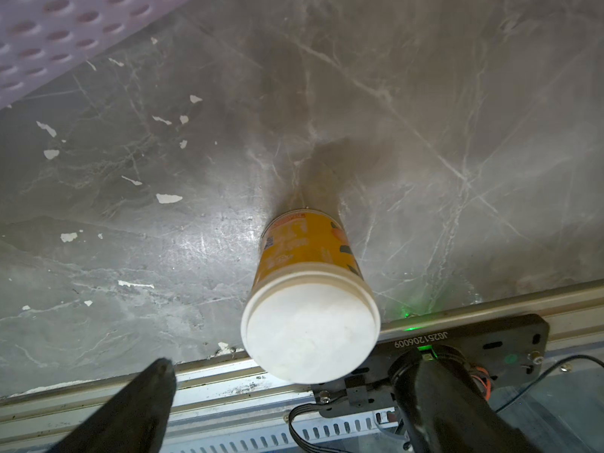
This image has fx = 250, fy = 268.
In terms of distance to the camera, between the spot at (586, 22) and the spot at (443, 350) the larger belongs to the spot at (443, 350).
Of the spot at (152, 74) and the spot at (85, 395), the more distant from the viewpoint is the spot at (85, 395).
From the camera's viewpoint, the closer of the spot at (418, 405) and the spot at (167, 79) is the spot at (167, 79).
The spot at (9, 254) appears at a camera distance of 0.18m.
